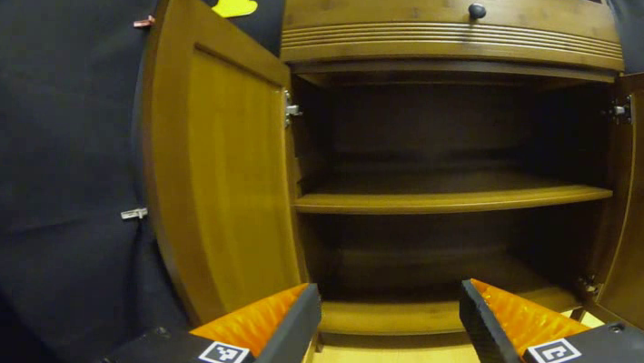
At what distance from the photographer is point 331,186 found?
56.5 cm

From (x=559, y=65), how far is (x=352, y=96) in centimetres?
51.3

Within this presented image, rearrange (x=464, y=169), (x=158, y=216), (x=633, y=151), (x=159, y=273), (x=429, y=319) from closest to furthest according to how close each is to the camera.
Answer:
(x=158, y=216)
(x=633, y=151)
(x=429, y=319)
(x=464, y=169)
(x=159, y=273)

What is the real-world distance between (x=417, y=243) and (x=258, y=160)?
61.2 centimetres

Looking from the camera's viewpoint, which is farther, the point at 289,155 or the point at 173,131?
the point at 289,155

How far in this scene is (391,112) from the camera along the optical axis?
0.705 metres

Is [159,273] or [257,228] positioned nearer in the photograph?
[257,228]

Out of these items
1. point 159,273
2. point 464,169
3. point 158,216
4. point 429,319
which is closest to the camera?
point 158,216

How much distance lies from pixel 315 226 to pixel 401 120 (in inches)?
14.71

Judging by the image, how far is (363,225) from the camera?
80.0cm

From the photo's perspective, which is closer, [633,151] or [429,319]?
[633,151]

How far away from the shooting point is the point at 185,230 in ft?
0.554

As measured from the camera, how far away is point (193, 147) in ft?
0.589

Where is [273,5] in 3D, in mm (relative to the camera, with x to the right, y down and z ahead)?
(-196, -636, 790)

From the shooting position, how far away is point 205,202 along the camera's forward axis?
197 mm

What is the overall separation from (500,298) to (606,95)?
49.6cm

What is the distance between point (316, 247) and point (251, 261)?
0.305 meters

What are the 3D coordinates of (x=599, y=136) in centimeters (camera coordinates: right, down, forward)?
(49.0, -7.6, 33.7)

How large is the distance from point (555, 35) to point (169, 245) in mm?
532

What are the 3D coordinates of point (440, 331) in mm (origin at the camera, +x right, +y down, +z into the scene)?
(202, 337, 459)

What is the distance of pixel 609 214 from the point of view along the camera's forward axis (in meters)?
0.317

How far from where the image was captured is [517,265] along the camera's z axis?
0.615 m

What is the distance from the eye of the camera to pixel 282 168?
1.310 ft
